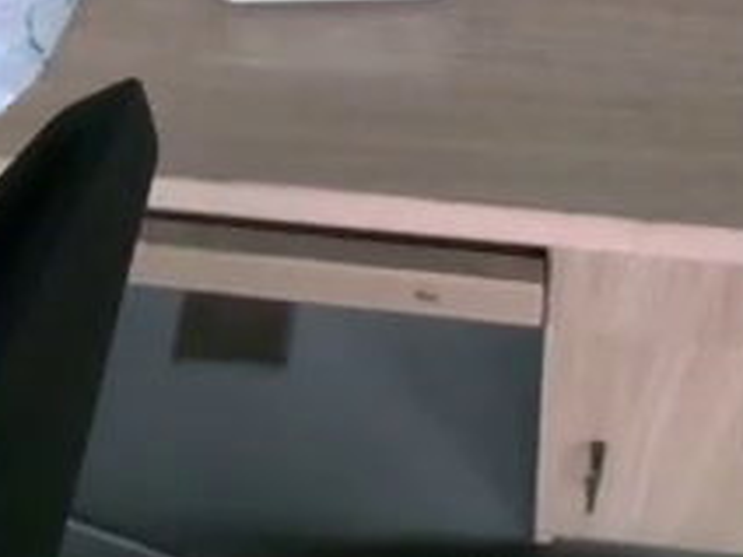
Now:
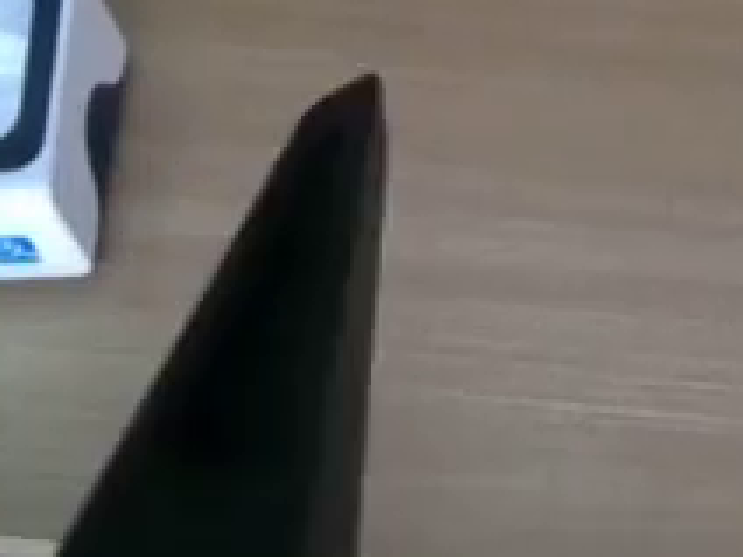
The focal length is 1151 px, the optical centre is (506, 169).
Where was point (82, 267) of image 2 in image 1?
out of view
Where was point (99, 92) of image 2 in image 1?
out of view
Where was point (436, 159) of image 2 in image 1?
out of view
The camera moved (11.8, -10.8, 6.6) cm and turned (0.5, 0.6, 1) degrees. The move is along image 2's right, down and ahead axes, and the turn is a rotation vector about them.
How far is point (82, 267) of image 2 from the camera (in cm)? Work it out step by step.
In image 1: out of view, so can't triangulate
Depth by eye ≈ 41.8 cm
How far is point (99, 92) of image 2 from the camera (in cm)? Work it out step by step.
In image 1: out of view, so can't triangulate
Depth by eye ≈ 44.0 cm
